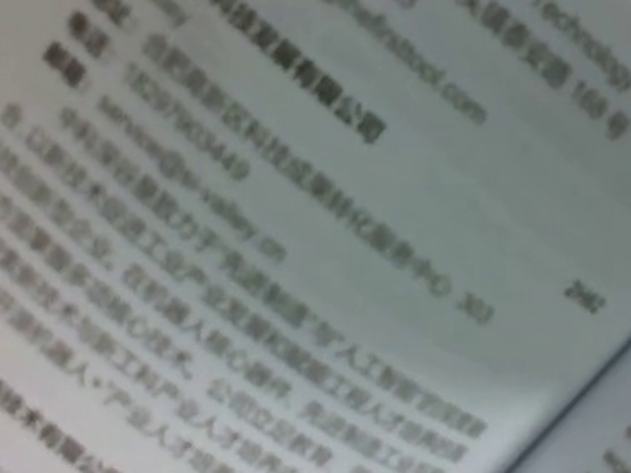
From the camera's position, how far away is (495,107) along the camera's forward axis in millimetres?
132

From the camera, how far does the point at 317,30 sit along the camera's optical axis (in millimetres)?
132

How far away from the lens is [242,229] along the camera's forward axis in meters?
0.135

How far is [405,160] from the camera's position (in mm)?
132

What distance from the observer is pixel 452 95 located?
13.2cm

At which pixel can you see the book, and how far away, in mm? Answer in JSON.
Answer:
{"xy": [285, 197], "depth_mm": 135}

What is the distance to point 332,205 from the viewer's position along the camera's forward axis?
0.134 meters

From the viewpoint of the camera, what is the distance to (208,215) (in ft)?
0.445

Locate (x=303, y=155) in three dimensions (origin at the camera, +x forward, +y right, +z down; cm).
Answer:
(13.4, -0.2, -1.1)

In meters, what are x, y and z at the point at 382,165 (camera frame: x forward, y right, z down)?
(0.133, 0.009, -0.009)

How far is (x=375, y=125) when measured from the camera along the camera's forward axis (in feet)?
0.434
